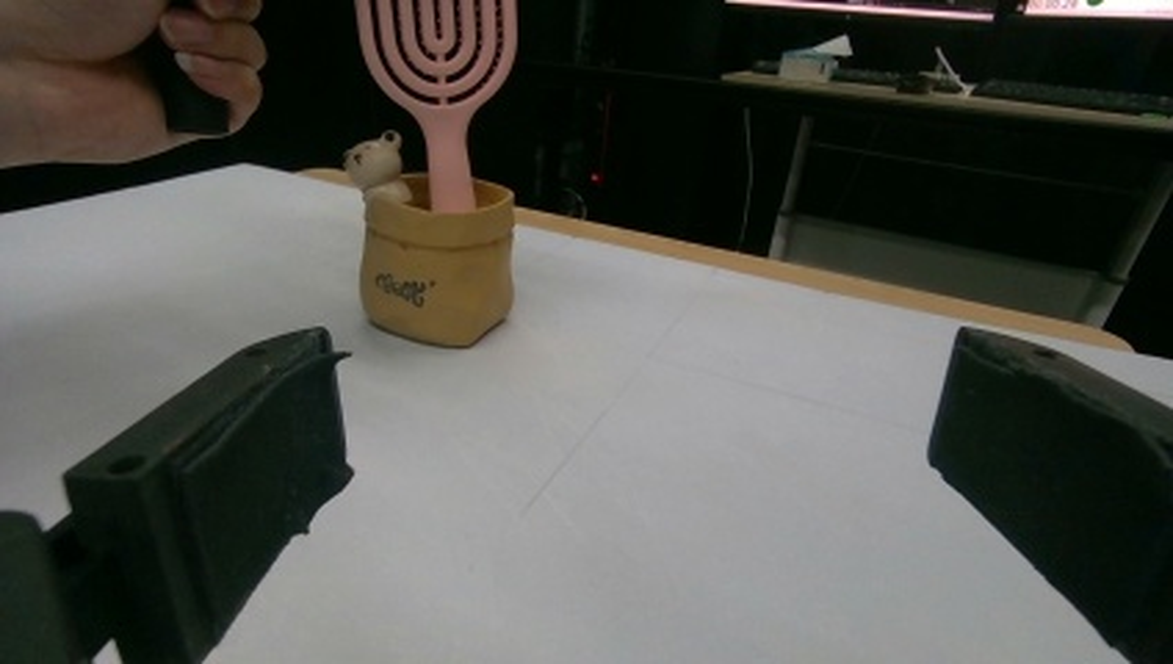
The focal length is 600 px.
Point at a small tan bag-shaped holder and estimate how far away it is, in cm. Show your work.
Position in the image: (438, 255)
Opposite edges: (364, 254), (510, 267)
Size in pixels = √((510 - 364)² + (267 - 254)²) = 147 px
True size ≈ 7.7 cm
Depth = focal length · true size / size in pixels = 600 · 7.7 / 147 = 31.4 cm
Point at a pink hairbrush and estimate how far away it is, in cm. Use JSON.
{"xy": [438, 42], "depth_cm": 27.1}
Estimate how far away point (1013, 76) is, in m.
1.53
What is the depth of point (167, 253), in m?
0.42
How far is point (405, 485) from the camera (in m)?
0.23
